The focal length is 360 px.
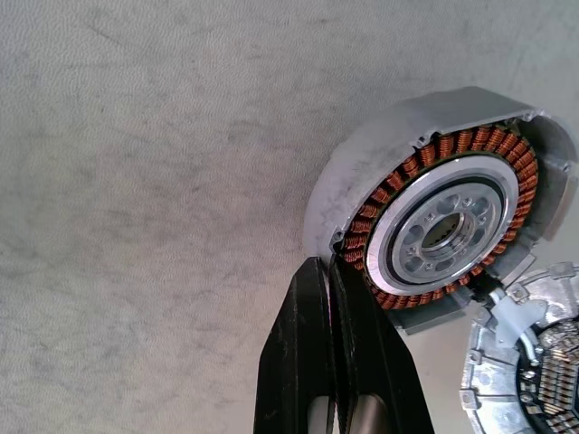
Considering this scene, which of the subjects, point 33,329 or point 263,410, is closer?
point 263,410

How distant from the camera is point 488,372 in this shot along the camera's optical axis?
0.426ft

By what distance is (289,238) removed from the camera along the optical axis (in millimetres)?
136

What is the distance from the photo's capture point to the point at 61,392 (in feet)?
0.416

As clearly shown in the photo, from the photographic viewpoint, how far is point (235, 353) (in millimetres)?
145

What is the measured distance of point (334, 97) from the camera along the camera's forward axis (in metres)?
0.126

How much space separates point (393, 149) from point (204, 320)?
0.094 meters

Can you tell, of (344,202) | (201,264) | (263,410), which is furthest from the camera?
(201,264)

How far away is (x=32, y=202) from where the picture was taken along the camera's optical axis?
0.347ft

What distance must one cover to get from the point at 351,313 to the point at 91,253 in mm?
88

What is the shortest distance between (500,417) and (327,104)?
129 mm

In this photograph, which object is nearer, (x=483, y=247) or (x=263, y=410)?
(x=263, y=410)

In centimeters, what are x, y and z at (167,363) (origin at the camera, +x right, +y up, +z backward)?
(-4.6, -5.7, -13.7)

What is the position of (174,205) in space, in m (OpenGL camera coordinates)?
(-0.038, 0.003, -0.120)

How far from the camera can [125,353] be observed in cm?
13.0

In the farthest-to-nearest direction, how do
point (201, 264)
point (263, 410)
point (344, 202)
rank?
point (201, 264), point (344, 202), point (263, 410)

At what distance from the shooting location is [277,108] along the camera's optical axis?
0.121m

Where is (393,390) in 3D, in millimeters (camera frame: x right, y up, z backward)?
(18, -30, -60)

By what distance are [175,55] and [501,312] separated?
138 millimetres

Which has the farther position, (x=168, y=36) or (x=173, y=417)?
(x=173, y=417)

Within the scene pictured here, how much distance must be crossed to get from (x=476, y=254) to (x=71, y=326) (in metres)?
0.140

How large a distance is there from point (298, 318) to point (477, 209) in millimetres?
71

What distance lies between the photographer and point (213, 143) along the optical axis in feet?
0.386
